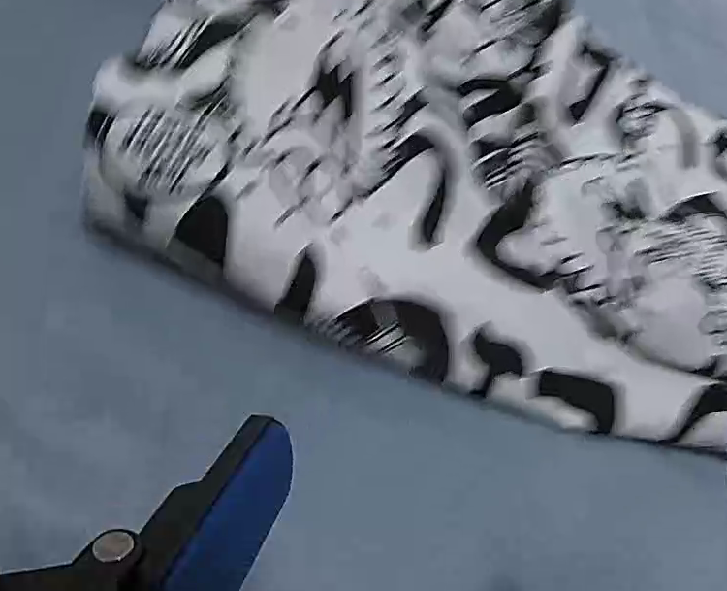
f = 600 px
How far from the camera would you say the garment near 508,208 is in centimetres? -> 27.5
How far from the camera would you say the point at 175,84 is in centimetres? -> 23.3
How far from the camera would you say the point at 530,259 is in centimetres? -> 26.0
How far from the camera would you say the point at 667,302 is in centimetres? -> 24.5
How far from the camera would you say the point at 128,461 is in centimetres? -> 21.3
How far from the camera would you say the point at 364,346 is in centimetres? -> 23.0
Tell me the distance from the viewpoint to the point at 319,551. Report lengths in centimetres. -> 20.7
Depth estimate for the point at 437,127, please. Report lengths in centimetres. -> 28.4
